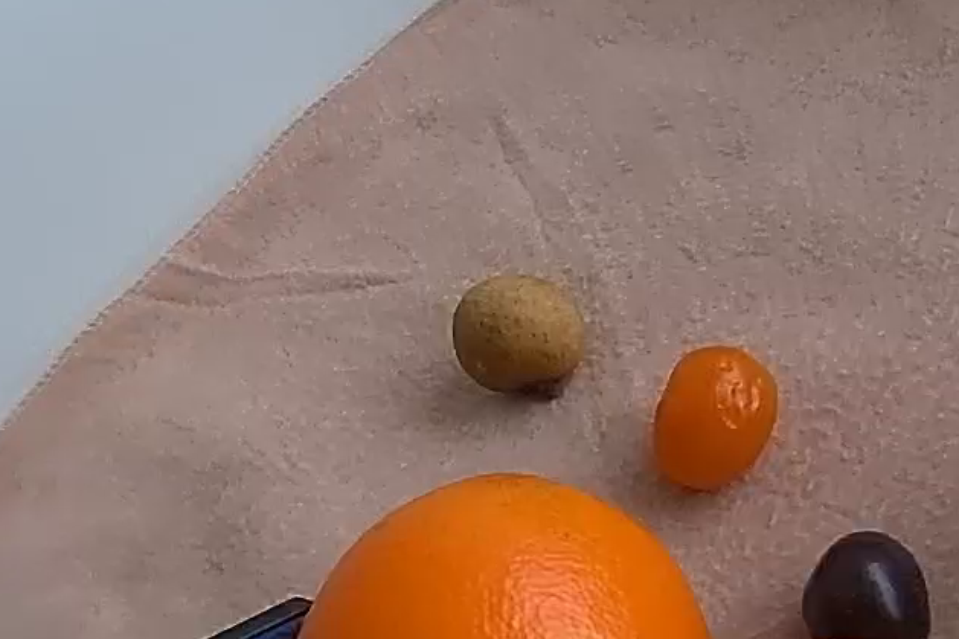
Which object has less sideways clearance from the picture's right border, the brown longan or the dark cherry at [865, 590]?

the dark cherry

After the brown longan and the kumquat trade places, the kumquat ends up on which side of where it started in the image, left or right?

left

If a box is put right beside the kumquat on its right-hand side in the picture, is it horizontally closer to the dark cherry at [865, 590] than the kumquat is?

yes

